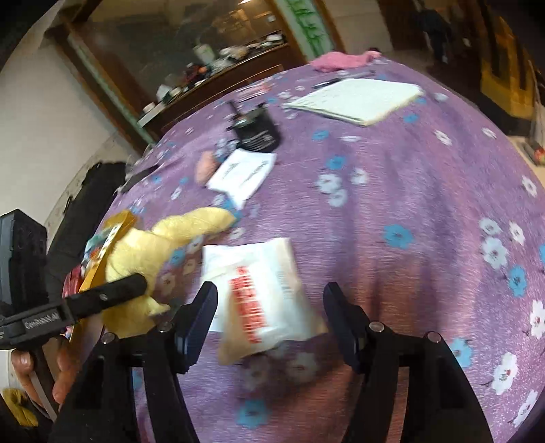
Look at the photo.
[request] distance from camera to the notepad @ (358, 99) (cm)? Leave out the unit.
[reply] 26.2
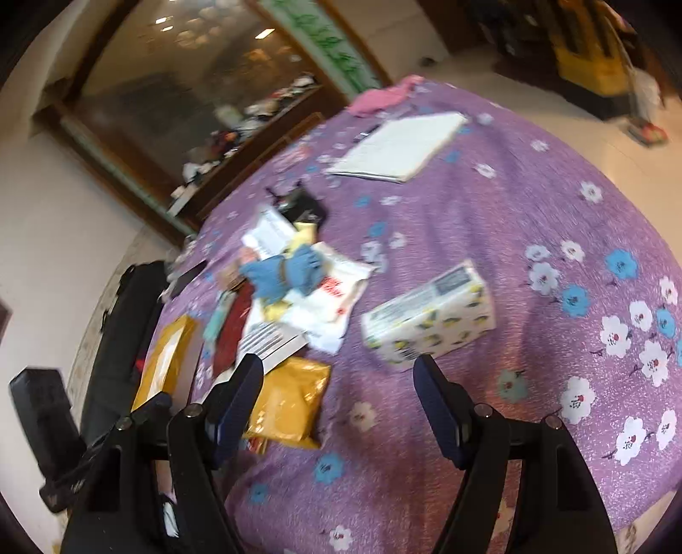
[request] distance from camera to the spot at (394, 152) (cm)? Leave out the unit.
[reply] 33.8
